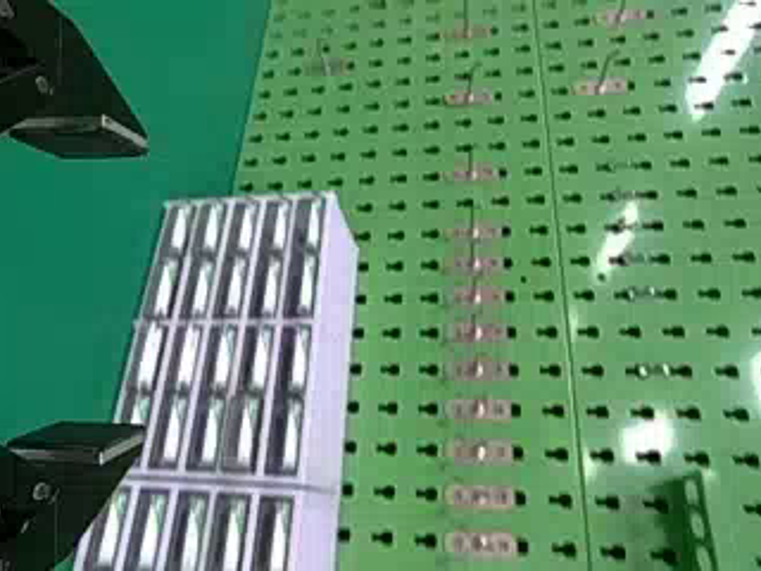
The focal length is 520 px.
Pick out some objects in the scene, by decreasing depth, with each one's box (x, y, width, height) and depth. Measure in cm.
metal pegboard hook: [309, 38, 41, 38]; 90.8 cm
metal pegboard hook: [447, 0, 45, 40]; 88.6 cm
metal pegboard hook: [445, 62, 50, 45]; 82.4 cm
metal pegboard hook: [576, 50, 54, 45]; 78.7 cm
metal pegboard hook: [447, 145, 52, 38]; 76.6 cm
white drawer organizer: [76, 193, 281, 378]; 54.1 cm

